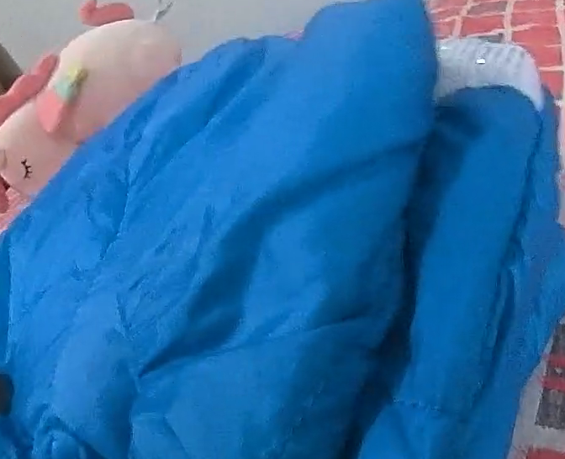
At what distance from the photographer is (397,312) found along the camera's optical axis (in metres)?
0.091

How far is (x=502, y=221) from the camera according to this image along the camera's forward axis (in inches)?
3.85

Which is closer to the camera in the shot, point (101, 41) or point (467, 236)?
point (467, 236)

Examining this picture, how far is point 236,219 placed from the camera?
0.100 meters

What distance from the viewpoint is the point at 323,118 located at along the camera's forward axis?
0.339ft

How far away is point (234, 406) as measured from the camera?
0.274 feet

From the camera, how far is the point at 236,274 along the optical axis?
9.7 cm

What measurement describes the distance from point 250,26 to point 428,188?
1.176 m

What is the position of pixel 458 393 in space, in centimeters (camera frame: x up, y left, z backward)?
(-2.7, -3.0, -8.0)

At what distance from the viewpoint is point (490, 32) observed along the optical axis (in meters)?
0.387

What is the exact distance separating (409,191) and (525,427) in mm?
90

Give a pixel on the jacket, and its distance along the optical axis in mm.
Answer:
[234,255], 98 mm

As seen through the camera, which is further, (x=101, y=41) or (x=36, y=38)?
(x=36, y=38)

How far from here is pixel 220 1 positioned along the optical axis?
1154mm

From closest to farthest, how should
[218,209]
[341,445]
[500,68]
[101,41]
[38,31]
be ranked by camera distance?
[341,445] → [218,209] → [500,68] → [101,41] → [38,31]

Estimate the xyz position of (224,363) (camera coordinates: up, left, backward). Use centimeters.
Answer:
(-2.4, 1.0, -8.9)

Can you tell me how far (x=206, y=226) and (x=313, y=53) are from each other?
0.053 metres

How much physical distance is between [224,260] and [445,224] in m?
0.044
